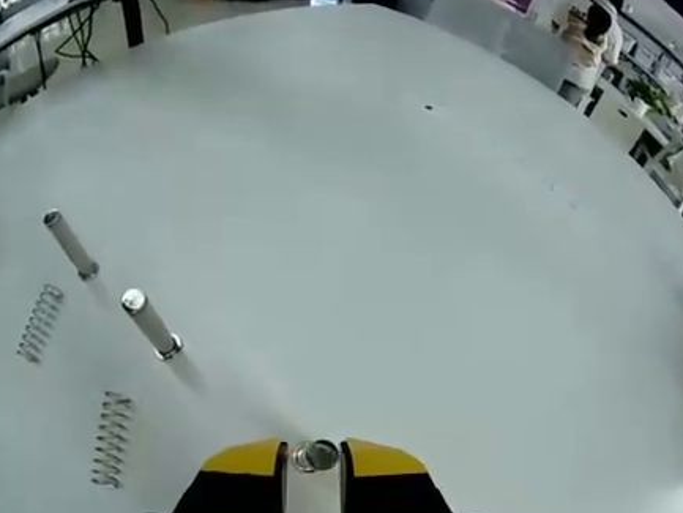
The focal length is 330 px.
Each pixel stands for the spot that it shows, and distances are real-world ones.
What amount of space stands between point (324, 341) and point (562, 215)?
0.32 m

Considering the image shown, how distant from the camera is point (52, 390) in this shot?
13.0 centimetres

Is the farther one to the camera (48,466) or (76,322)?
(76,322)

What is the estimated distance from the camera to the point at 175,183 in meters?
0.24

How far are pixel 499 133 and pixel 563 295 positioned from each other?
0.26 m

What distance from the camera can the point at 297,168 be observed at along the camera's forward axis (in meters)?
0.27

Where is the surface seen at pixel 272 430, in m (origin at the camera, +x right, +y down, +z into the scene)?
(-0.034, 0.088, 0.150)

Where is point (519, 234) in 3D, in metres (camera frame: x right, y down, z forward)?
(0.167, -0.025, 0.282)

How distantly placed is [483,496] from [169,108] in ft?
1.44

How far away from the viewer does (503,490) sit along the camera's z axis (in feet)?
0.48

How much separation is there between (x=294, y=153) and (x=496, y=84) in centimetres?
52.8

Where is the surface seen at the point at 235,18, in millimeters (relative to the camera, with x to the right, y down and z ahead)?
(-206, -531, 569)

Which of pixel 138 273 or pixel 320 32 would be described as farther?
pixel 320 32

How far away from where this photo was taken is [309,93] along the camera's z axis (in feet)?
1.19

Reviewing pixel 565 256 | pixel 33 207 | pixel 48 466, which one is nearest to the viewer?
pixel 48 466

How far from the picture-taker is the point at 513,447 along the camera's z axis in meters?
0.17

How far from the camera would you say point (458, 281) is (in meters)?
0.23

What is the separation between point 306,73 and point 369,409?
1.336 ft

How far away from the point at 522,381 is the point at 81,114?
20.72 inches

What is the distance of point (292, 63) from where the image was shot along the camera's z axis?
416 mm

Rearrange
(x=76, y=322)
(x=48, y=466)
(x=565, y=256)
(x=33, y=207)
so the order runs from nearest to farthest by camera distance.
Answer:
(x=48, y=466) → (x=76, y=322) → (x=33, y=207) → (x=565, y=256)

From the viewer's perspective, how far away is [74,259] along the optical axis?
161 millimetres

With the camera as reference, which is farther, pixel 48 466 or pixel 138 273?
pixel 138 273
